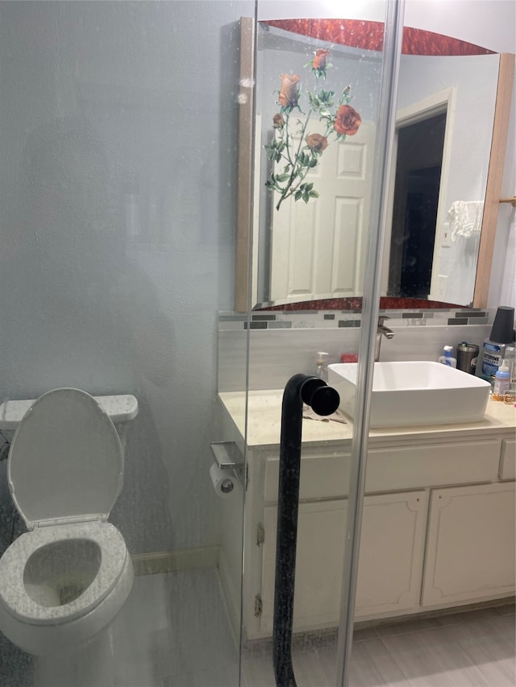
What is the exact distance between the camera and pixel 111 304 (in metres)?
0.97

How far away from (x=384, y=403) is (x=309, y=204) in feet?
2.80

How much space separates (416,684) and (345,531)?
3.27 feet

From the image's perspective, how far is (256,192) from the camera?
849 mm

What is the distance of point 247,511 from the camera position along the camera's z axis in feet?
3.12

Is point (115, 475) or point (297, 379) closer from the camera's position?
point (297, 379)

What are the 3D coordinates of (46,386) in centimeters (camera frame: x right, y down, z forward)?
(-40, 8, 97)

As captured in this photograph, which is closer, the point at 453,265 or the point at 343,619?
the point at 343,619

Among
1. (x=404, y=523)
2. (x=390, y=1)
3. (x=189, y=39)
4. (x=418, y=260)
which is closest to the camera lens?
(x=390, y=1)

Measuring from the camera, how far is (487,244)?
6.61 feet

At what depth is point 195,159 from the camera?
0.94 m

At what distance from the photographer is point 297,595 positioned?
0.89 metres

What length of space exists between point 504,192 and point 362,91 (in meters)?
1.48

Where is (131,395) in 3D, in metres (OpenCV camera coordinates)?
(-0.25, 0.10, 1.02)

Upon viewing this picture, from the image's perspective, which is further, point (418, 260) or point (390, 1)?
point (418, 260)

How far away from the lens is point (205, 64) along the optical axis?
3.06 feet

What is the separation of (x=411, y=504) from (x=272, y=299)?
3.16 feet

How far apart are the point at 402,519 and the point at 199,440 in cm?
92

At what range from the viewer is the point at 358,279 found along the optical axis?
2.81 ft

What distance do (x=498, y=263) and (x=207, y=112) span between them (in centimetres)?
158

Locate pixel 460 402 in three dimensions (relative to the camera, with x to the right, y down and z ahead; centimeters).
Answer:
(64, 18, 161)

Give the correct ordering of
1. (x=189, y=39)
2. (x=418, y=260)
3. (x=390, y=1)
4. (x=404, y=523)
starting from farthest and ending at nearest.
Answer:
1. (x=418, y=260)
2. (x=404, y=523)
3. (x=189, y=39)
4. (x=390, y=1)

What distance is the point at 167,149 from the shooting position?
93 centimetres
